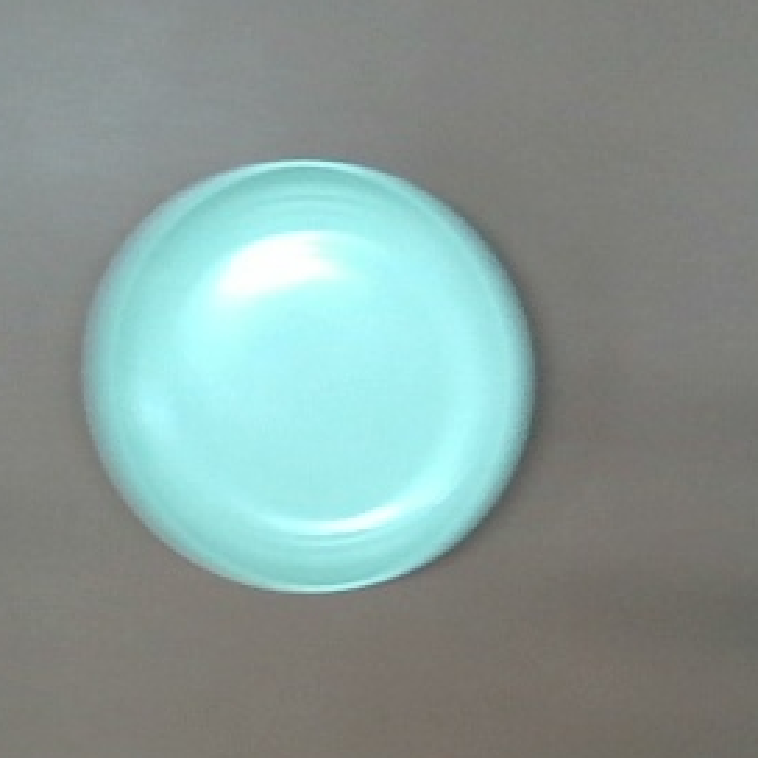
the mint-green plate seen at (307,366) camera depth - 519 millimetres
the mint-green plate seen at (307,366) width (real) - 208 millimetres
